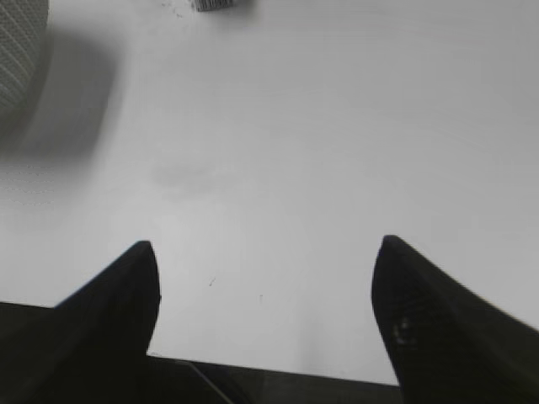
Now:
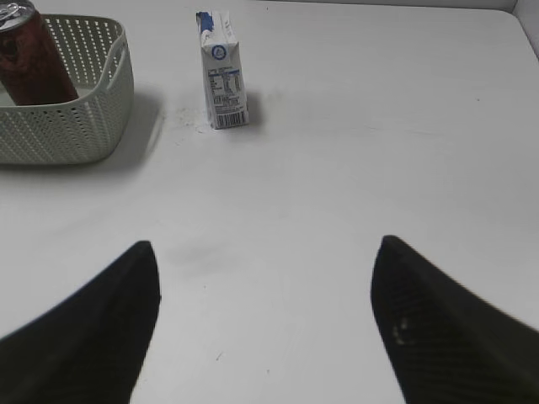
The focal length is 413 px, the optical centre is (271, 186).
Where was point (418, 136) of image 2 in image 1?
[440, 25]
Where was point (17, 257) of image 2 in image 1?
out of view
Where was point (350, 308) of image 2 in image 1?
[346, 233]
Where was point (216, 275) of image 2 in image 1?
[205, 197]
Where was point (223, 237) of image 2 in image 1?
[212, 153]
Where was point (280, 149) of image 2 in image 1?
[276, 41]
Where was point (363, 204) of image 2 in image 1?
[368, 114]
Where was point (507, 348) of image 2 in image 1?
on the gripper
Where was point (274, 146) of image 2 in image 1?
[269, 38]
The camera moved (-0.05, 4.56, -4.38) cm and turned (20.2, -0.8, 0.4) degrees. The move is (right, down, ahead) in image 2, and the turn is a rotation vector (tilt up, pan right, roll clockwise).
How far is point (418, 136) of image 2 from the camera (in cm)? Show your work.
In image 1: (440, 25)
Lens distortion: small
Without the rotation = (440, 25) rotated by (-20.2, 0.8, -0.4) degrees = (434, 177)
Parallax in y = 177 - 136 = 41 px
Pixels from centre = 177 - 186 = -9 px
Depth = (focal length · move down - pixels from centre · move ahead) / parallax = (413 · 4.56 - (-9) · (-4.38)) / 41 = (1883.28 - 39.42) / 41 = 1843.86 / 41 = 45.0 cm
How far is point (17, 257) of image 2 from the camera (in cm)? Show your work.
In image 1: out of view, so can't triangulate
Depth by eye ≈ 36.1 cm
